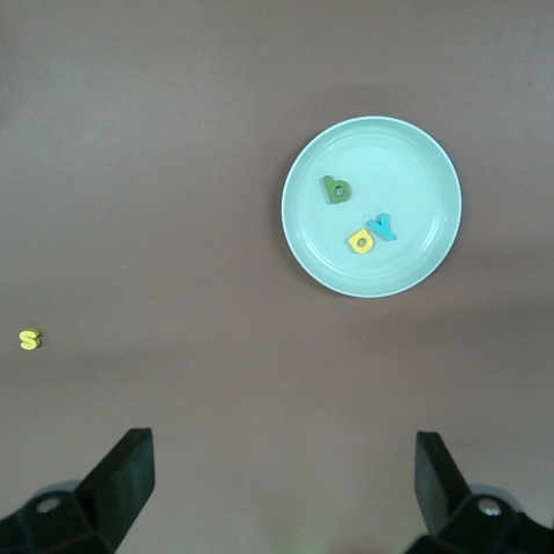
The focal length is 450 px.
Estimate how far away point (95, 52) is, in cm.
46.8
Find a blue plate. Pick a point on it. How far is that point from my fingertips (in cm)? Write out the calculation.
Where the fingertips would meet: pixel (288, 441), depth: about 16.4 cm
Blue plate: pixel (398, 172), depth: about 50.0 cm
Forward = object depth - fingertip depth = 50.0 - 16.4 = 33.6 cm
Right of the fingertips: about 10.1 cm
Down from the fingertips: about -17.9 cm
Total distance = sqrt(forward^2 + right^2 + down^2) = sqrt(33.6^2 + 10.1^2 + (-17.9)^2) = 39.4 cm
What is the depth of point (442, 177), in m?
0.491
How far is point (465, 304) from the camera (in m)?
0.546
